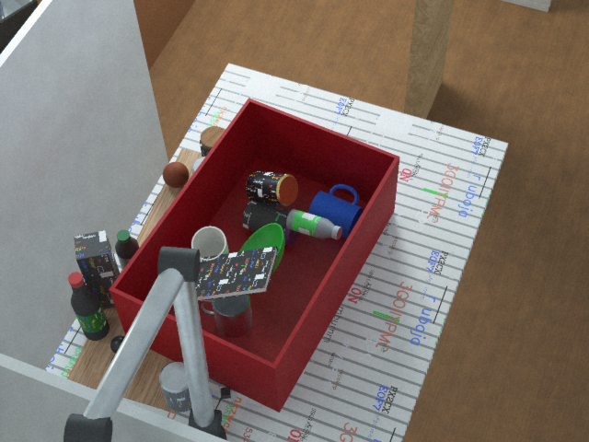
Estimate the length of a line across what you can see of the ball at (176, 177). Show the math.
True size ≈ 6.2 cm
Opposite edges: (176, 162), (176, 187)
Apparent size = 187 - 162 = 25 px
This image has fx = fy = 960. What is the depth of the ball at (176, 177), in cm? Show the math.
Depth = focal length × true size / apparent size = 960 × 6.2 / 25 = 238.1 cm
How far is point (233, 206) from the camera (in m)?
2.409
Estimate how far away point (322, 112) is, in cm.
258.1
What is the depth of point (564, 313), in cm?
314.2
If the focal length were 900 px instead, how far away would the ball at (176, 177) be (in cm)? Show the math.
Depth = focal length × true size / apparent size = 900 × 6.2 / 25 = 223.2 cm
